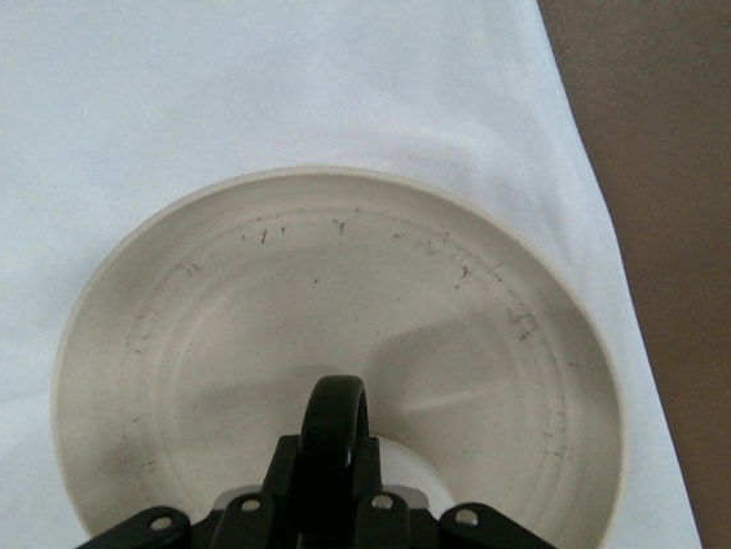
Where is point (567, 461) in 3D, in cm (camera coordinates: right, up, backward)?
(8.3, -7.7, -20.5)

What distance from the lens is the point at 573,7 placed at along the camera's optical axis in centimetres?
17.8

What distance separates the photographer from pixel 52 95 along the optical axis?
0.664 ft

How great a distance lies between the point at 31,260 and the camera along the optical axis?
0.220 meters

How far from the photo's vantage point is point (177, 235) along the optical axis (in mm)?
195

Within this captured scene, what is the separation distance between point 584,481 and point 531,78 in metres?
0.160

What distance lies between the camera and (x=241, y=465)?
9.00 inches

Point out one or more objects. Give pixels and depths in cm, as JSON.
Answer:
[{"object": "gray plate", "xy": [269, 306], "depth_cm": 20.8}, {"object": "handle", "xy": [335, 436], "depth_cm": 13.9}]

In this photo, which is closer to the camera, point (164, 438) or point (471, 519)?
point (471, 519)

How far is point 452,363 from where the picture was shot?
20.5 cm

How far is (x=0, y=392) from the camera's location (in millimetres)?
238

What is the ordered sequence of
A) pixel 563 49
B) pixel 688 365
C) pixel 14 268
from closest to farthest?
pixel 563 49, pixel 688 365, pixel 14 268

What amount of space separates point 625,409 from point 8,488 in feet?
0.972

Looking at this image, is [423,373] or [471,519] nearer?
[471,519]

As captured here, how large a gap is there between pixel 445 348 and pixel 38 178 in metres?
0.187

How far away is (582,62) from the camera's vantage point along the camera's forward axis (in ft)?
0.595

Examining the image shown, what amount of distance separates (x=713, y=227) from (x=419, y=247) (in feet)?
0.365

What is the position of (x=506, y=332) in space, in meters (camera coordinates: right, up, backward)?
(0.056, -0.023, -0.198)
